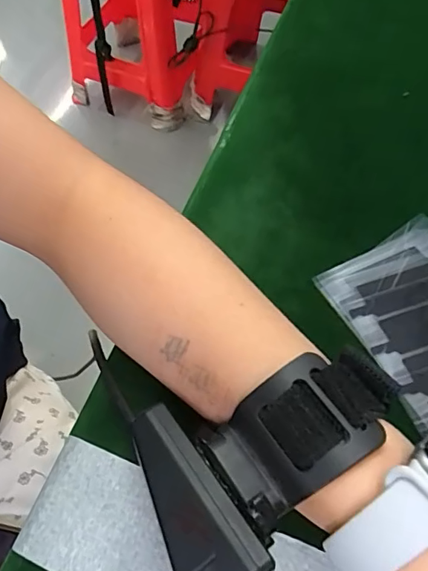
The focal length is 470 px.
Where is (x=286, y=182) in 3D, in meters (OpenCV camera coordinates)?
(0.043, -0.062, 0.298)

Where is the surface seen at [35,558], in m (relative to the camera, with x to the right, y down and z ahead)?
(-0.073, 0.113, 0.182)

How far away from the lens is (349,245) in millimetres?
275

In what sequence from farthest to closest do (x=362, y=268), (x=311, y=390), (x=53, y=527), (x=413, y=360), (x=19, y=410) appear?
(x=19, y=410), (x=362, y=268), (x=413, y=360), (x=53, y=527), (x=311, y=390)

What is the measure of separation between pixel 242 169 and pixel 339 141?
0.068m

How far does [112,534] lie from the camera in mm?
190

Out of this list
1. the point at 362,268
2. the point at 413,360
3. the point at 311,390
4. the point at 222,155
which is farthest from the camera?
the point at 222,155

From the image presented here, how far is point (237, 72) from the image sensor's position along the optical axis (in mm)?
1236

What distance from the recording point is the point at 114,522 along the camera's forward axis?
7.56 inches

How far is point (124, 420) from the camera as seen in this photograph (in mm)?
205

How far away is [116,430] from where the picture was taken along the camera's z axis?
206mm

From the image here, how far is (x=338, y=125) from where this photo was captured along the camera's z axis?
1.076 feet

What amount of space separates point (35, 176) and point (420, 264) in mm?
204

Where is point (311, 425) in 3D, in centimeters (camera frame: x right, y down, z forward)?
(3.0, 4.5, 15.3)

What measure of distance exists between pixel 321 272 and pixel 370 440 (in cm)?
12.5

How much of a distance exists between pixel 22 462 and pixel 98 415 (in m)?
0.183

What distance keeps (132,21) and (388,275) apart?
1.478 meters

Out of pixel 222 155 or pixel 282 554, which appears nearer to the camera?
pixel 282 554

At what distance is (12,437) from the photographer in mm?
366

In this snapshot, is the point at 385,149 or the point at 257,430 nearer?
the point at 257,430

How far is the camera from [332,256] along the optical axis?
270 millimetres

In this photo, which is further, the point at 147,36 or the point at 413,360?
the point at 147,36

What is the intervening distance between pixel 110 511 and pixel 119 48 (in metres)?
1.572
